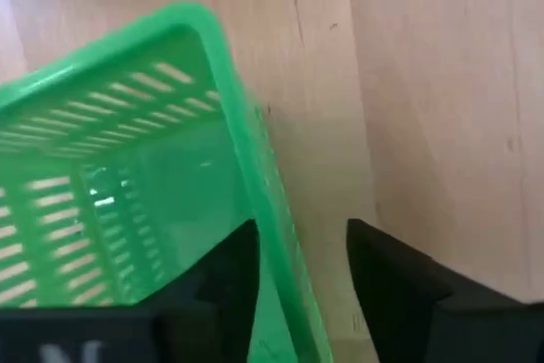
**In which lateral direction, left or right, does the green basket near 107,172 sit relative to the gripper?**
left

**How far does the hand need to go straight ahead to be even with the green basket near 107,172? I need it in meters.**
0.037

